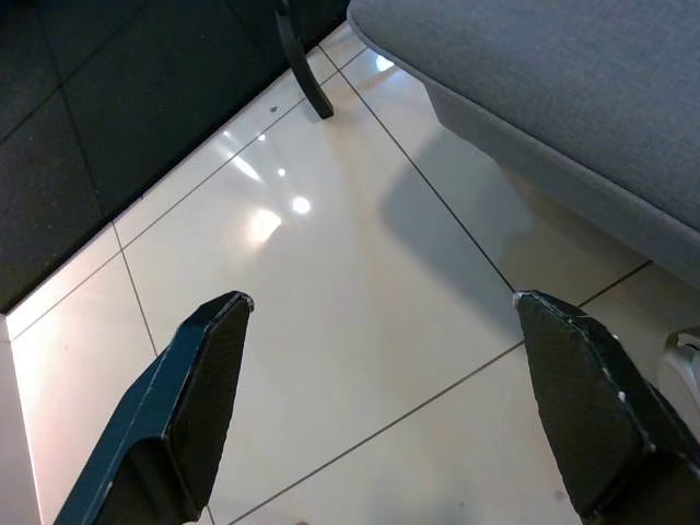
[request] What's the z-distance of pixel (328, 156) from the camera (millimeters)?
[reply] 820 millimeters.
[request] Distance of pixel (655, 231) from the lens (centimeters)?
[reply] 30.5 centimeters.
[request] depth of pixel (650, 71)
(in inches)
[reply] 10.8 inches.
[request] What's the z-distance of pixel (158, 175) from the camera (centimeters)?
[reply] 95.6 centimeters.
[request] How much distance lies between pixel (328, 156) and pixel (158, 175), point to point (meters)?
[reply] 0.397 meters.
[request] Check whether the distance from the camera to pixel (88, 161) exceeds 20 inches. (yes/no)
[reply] Yes.
